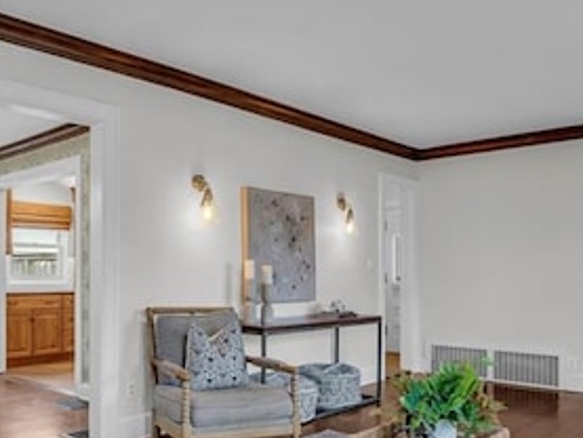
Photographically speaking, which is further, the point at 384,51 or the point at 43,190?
the point at 43,190

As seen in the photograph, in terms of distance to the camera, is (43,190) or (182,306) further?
(43,190)

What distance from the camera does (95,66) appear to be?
3.85m

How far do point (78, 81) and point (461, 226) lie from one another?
4.62 metres

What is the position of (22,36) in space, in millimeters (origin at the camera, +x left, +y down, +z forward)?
(1537, -1023, 3413)

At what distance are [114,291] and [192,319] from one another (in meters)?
0.55

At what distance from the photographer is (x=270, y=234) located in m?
5.20

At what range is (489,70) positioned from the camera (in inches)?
182

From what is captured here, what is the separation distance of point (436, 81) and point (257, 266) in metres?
1.92

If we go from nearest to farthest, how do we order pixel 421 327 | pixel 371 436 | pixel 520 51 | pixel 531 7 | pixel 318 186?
pixel 371 436 → pixel 531 7 → pixel 520 51 → pixel 318 186 → pixel 421 327

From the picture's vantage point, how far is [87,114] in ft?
12.4

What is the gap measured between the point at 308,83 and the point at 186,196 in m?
1.25

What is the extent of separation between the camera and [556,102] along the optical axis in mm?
5491

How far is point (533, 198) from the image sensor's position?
6608 mm

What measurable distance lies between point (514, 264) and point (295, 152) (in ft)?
8.82

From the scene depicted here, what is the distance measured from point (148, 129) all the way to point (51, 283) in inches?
173

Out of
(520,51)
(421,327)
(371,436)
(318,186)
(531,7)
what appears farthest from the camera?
(421,327)

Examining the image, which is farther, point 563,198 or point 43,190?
point 43,190

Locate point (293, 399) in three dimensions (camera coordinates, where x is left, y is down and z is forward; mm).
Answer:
(0, 1056, 3508)

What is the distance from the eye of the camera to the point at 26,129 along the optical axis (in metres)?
5.50

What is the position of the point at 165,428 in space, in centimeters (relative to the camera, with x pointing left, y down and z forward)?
(77, 128, 354)

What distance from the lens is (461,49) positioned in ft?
13.8

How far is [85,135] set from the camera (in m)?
5.43
